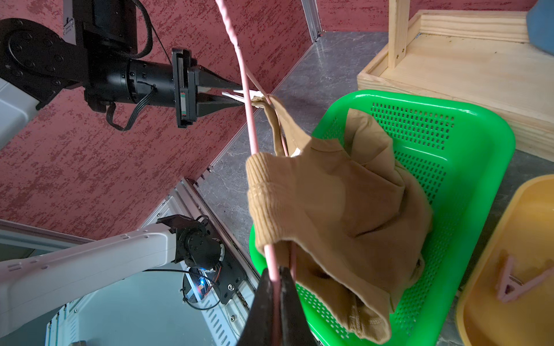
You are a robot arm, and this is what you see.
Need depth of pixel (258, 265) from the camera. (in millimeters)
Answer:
316 millimeters
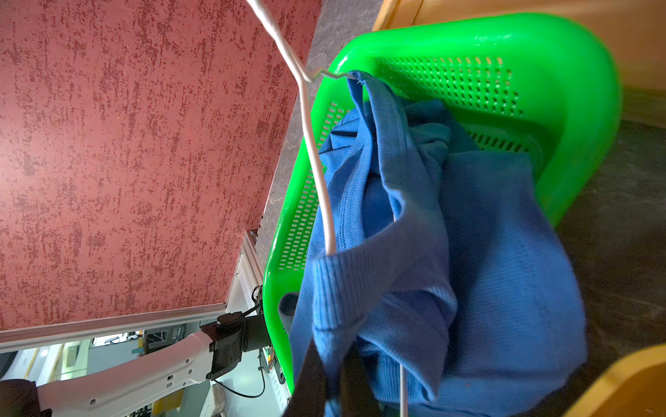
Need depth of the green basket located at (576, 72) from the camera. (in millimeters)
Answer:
115 millimeters
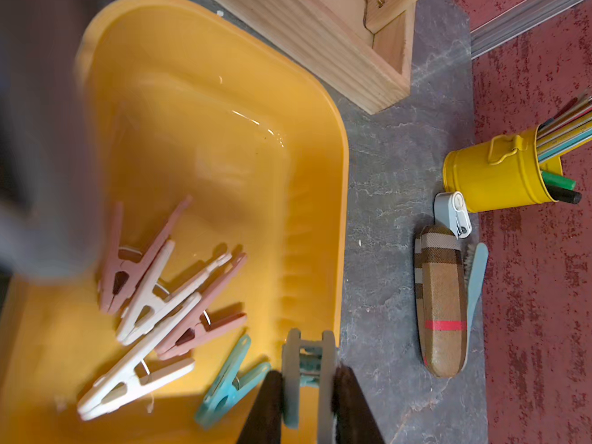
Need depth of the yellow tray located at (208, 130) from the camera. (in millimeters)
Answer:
227 millimeters
